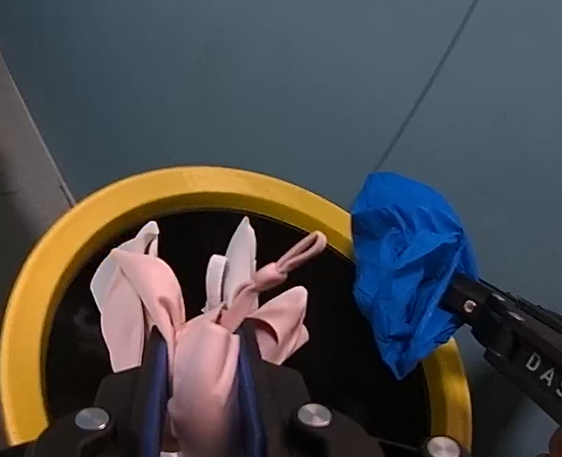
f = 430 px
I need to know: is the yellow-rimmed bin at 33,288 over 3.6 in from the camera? yes
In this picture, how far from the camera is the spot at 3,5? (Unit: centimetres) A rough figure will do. ~107 cm
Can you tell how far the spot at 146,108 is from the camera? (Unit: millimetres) ~590 mm
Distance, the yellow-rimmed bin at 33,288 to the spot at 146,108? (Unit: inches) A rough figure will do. ~19 in
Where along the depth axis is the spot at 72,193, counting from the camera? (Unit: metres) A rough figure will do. ~0.89 m
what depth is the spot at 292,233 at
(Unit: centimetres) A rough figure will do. ~30 cm
